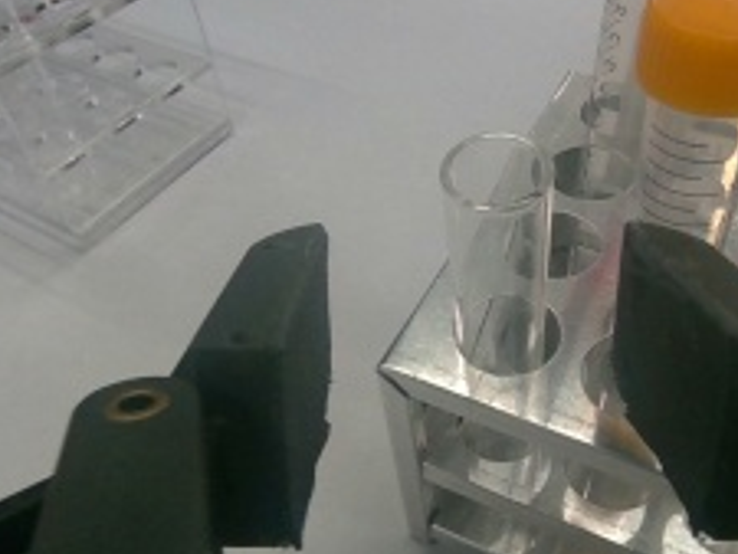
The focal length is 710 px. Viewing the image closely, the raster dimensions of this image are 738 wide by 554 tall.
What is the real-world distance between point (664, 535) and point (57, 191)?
21.5cm

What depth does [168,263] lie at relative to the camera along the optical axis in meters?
0.25

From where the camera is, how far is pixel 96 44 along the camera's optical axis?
299 millimetres

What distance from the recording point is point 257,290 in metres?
0.09

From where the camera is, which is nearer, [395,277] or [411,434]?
[411,434]

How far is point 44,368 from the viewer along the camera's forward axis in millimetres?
225

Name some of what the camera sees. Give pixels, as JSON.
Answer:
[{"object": "uncapped glass tube", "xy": [500, 247]}]

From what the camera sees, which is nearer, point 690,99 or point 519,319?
point 690,99

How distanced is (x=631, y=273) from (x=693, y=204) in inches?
0.90

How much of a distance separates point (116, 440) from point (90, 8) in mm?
200

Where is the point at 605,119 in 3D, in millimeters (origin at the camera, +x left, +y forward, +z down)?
(-53, 158, -36)

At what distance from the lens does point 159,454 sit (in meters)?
0.07

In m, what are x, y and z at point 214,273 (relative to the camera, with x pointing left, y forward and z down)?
(0.051, 0.245, -0.001)

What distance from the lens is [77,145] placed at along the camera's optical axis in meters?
0.25

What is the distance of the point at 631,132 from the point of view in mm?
152

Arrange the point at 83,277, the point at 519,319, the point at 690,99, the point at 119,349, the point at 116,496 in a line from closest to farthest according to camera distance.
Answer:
the point at 116,496 < the point at 690,99 < the point at 519,319 < the point at 119,349 < the point at 83,277

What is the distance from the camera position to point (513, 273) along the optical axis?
0.338 ft

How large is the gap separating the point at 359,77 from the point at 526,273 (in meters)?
0.23
